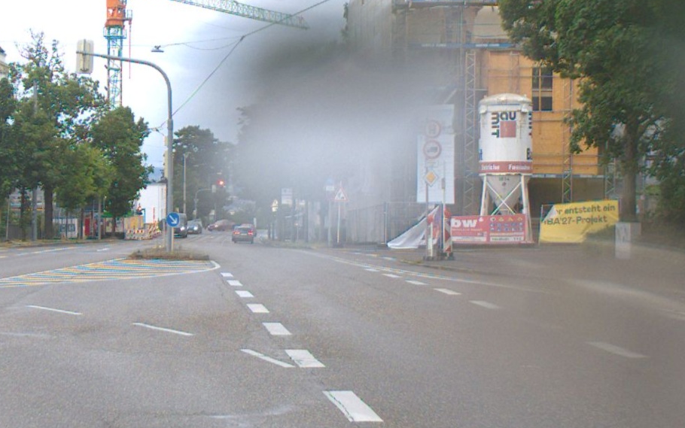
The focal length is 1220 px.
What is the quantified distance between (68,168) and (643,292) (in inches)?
2333

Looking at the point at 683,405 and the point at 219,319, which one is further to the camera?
the point at 219,319

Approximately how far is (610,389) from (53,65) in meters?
70.9

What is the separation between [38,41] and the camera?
77.6 m

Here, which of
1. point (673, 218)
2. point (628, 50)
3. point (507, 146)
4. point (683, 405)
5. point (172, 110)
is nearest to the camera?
point (683, 405)

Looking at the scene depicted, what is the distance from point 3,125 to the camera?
59413 mm

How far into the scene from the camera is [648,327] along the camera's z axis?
636 inches

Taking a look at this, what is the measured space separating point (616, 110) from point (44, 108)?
4879 cm

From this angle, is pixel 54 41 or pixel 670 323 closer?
pixel 670 323

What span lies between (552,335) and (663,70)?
1567 centimetres

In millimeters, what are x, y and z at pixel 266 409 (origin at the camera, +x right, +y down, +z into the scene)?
(-567, 1382, 9027)

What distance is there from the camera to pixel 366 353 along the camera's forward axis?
12.7 metres

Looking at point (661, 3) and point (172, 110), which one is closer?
point (661, 3)

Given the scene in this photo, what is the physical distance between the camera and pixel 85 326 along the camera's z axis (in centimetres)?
1468

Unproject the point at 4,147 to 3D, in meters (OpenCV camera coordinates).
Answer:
(-16.87, -3.20, 59.37)

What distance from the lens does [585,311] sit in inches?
724

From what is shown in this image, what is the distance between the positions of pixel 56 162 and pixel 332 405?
60834 millimetres

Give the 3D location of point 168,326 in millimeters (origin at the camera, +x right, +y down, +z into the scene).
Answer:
(-2183, 1349, 15110)

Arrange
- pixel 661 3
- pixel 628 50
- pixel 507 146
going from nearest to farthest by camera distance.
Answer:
pixel 661 3 → pixel 628 50 → pixel 507 146

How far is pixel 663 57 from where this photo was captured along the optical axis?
2905cm

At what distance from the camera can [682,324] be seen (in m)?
16.6

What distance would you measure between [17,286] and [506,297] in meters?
8.51

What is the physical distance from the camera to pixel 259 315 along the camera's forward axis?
16.9 metres
